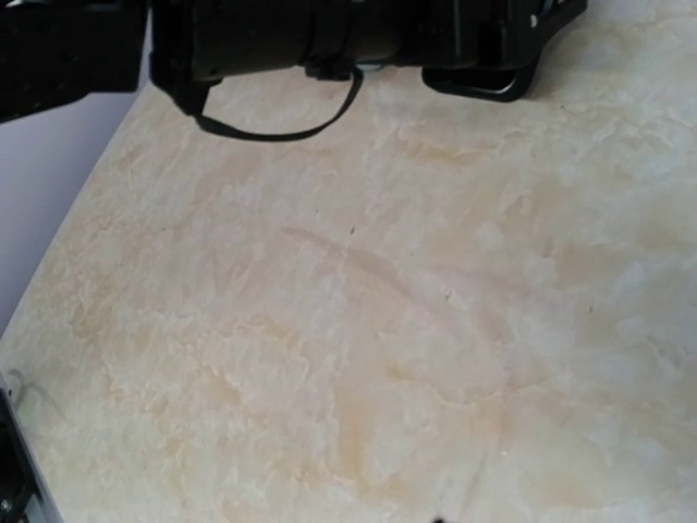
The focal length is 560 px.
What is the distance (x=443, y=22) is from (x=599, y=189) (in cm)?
10.9

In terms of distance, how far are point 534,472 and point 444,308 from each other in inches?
3.68

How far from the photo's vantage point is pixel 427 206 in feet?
1.033

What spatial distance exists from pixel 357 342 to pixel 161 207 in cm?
28.8

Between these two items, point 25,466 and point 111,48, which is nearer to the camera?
point 111,48

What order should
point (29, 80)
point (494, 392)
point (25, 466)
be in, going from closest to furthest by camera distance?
point (29, 80) → point (494, 392) → point (25, 466)

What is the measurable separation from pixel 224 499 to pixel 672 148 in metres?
0.310

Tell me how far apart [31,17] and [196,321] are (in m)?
0.268

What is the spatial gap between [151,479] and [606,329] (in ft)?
1.006

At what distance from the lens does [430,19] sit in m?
0.235

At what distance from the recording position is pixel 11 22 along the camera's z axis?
0.536 ft

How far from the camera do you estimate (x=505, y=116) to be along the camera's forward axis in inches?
12.11

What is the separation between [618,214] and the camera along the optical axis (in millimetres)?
243

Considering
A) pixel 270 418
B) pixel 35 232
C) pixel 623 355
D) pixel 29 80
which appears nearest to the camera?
pixel 29 80

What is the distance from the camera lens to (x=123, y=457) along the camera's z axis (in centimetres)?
39.0

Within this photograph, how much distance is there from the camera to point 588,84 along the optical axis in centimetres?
28.1

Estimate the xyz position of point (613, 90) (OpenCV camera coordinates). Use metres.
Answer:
(0.143, -0.090, 0.270)

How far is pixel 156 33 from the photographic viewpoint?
210 millimetres

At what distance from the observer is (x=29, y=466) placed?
466mm

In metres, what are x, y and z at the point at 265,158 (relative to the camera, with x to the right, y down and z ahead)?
(-0.062, -0.082, 0.436)

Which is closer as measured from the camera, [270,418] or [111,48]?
[111,48]

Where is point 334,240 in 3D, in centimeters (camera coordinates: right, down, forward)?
(-0.5, -1.4, 34.9)

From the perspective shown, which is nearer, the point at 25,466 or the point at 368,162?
the point at 368,162
